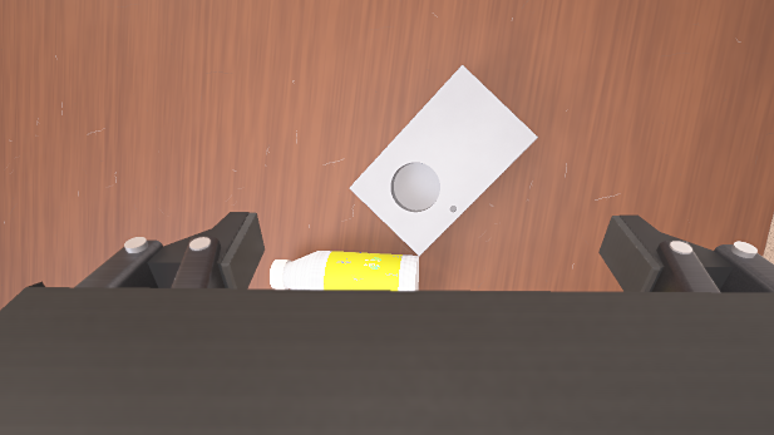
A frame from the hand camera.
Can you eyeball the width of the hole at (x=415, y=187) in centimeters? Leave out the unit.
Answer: 5
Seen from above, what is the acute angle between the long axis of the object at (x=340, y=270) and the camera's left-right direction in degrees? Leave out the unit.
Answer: 1
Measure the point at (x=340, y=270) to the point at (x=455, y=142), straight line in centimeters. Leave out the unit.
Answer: 16
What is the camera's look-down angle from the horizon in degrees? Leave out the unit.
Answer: 79
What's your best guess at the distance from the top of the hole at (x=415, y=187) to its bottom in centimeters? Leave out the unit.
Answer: 2
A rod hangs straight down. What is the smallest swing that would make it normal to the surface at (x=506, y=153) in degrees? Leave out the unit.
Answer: 0
